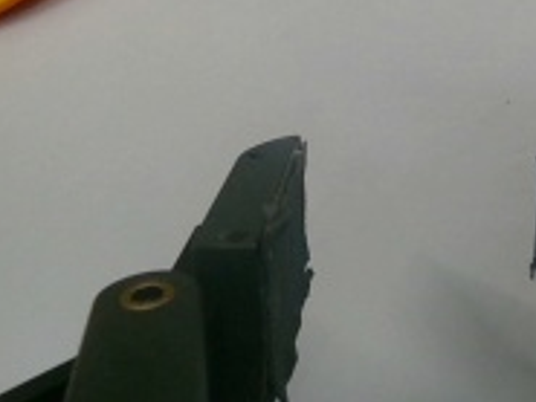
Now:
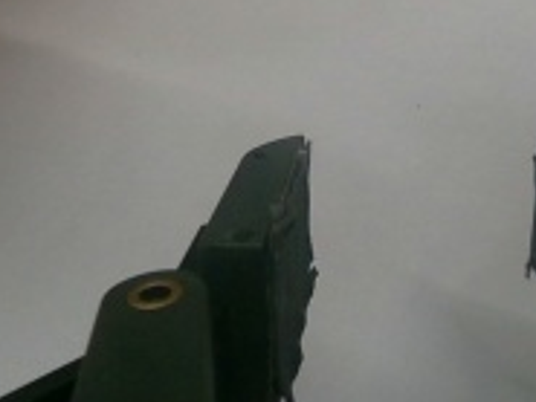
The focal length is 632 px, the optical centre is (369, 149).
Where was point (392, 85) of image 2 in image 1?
[479, 77]
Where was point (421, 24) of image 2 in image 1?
[509, 14]
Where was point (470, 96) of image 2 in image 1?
out of view
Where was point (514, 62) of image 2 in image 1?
out of view
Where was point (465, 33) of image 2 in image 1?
out of view
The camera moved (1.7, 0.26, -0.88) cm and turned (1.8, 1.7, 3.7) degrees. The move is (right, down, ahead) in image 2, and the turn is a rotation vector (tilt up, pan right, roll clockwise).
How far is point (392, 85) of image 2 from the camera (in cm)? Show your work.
Same point in image 1: (479, 77)
Lens distortion: small
With the camera's turn undone = (479, 77) rotated by (-1.8, -1.7, -3.7) degrees = (455, 91)
Parallax in x = 455 − 392 = 63 px
Pixels from centre = 455 − 369 = 86 px
Depth = (focal length × move right − pixels from centre × move ahead) ÷ parallax = (632 × 1.7 − 86 × (-0.88)) ÷ 63 = (1074.4 − (-75.68)) ÷ 63 = 1150.08 ÷ 63 = 18.3 cm
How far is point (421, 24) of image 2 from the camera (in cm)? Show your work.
Same point in image 1: (509, 14)
Lens distortion: small
With the camera's turn undone = (509, 14) rotated by (-1.8, -1.7, -3.7) degrees = (480, 27)
Parallax in x = 480 − 421 = 59 px
Pixels from centre = 480 − 369 = 111 px
Depth = (focal length × move right − pixels from centre × move ahead) ÷ parallax = (632 × 1.7 − 111 × (-0.88)) ÷ 59 = (1074.4 − (-97.68)) ÷ 59 = 1172.08 ÷ 59 = 19.9 cm
